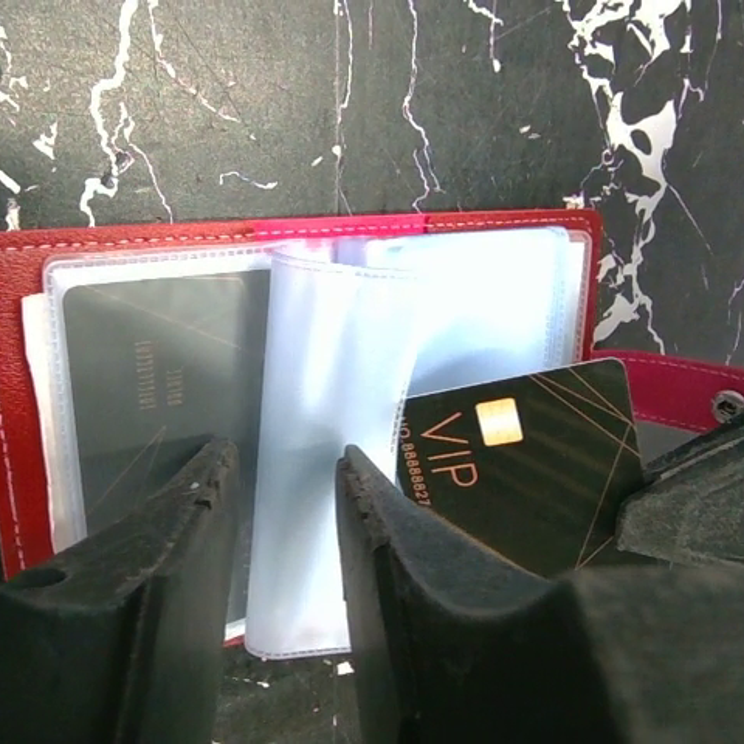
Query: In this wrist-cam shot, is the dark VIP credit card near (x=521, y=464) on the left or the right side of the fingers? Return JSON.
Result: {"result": "right"}
